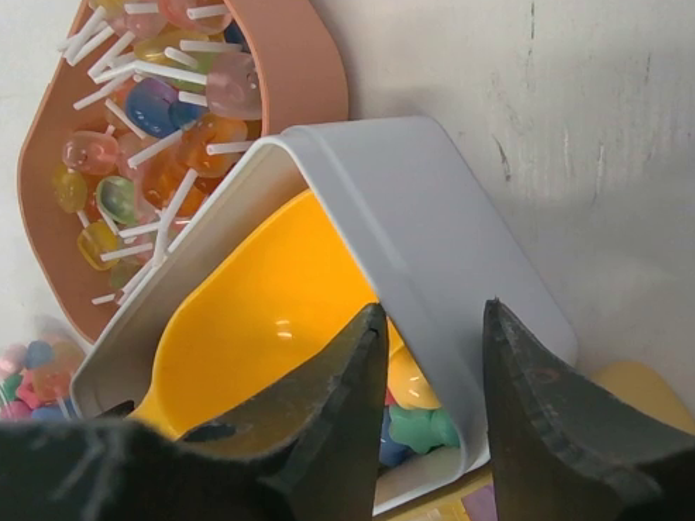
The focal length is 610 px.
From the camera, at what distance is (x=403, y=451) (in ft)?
0.704

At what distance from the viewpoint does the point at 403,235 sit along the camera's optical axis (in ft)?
0.510

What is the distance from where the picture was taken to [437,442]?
0.200m

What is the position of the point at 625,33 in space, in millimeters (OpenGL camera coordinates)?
(72, 59, -147)

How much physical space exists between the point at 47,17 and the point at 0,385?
8.19 inches

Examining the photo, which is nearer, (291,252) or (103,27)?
(291,252)

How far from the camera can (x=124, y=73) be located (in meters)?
0.209

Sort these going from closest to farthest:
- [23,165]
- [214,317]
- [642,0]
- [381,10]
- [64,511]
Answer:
[64,511]
[642,0]
[381,10]
[214,317]
[23,165]

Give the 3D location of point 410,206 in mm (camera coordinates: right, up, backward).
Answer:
(18, 15, -163)

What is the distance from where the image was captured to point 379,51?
201 mm

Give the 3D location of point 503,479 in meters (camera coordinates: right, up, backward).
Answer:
(0.025, -0.035, -0.095)

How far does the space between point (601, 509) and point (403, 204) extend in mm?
120

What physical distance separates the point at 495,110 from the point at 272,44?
69 mm

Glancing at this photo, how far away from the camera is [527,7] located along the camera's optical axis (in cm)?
16.3

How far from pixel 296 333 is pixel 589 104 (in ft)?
0.421

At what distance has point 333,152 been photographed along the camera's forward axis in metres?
0.158

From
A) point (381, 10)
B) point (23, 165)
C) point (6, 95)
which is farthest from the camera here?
point (6, 95)

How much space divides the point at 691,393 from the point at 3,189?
1.425 feet

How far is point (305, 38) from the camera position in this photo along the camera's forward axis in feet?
0.635

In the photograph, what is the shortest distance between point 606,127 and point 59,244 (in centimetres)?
26.5

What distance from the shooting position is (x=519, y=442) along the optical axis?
8.0 centimetres

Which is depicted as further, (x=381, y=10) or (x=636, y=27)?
(x=381, y=10)

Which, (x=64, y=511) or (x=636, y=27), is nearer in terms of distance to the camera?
(x=64, y=511)
